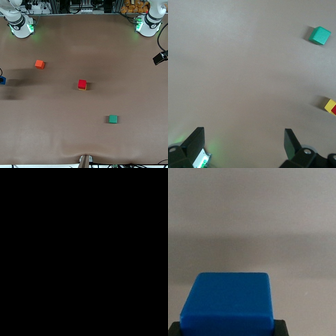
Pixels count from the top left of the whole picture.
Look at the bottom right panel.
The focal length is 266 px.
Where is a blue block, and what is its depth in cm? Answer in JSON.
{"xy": [228, 326], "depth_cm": 14.1}
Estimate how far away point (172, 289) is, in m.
0.290
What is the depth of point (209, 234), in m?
0.257
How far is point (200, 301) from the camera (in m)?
0.153
